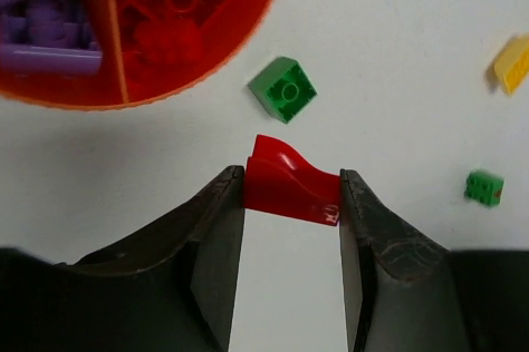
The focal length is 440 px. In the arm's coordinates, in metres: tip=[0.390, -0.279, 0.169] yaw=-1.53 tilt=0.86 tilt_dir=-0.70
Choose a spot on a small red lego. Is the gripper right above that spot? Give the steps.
Small red lego: at (284, 174)
Spot straight below the gripper: (292, 177)
Gap right in the picture ~ -0.010 m
Gap up in the picture ~ 0.006 m
Picture right, in the arm's axes = (cos(yaw), sin(yaw)) = (cos(-1.53), sin(-1.53)) = (0.041, -0.999)
Picture up, in the arm's axes = (-sin(yaw), cos(yaw)) = (0.999, 0.041)
Move = gap right * picture right + gap up * picture up = -0.010 * (0.041, -0.999) + 0.006 * (0.999, 0.041) = (0.006, 0.010) m
New position = tip + move = (0.390, -0.279) + (0.006, 0.010) = (0.396, -0.269) m
Distance to move = sqrt(0.006**2 + 0.010**2) = 0.012 m
Lined up (within 0.02 m)? 0.012 < 0.02, so yes
